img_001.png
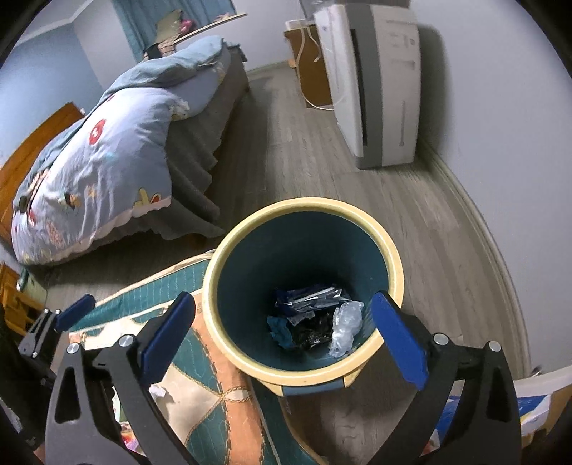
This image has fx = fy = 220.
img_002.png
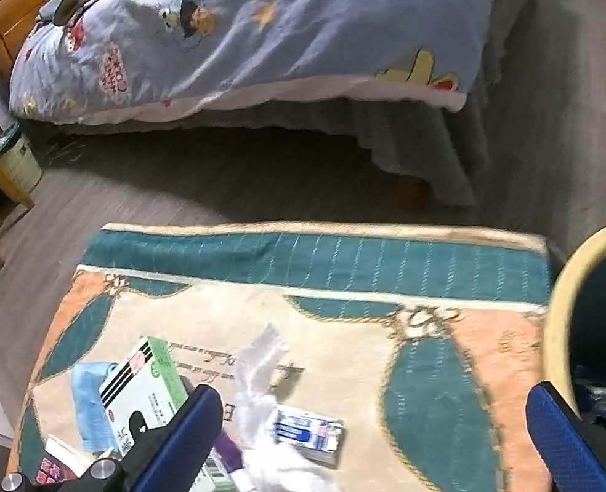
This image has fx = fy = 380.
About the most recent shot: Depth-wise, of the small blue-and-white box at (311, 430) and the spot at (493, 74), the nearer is the small blue-and-white box at (311, 430).
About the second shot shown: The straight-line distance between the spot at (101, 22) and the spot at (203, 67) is 45.8 cm.
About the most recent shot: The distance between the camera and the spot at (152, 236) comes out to 39.5 cm.
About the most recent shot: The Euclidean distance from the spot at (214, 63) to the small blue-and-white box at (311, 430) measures 52.7 cm.
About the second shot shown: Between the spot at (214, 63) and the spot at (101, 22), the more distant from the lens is the spot at (101, 22).
